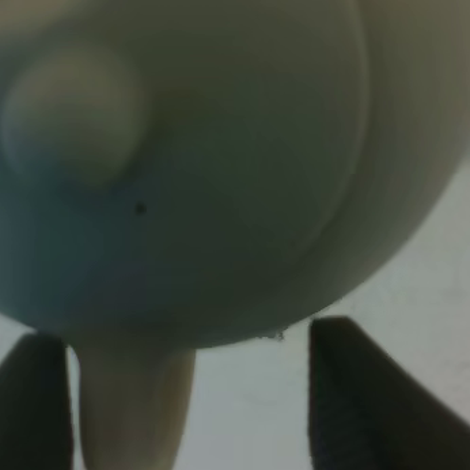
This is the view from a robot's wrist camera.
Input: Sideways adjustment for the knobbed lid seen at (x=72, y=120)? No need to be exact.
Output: Left 1 cm
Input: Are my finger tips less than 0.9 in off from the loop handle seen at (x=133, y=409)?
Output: Yes
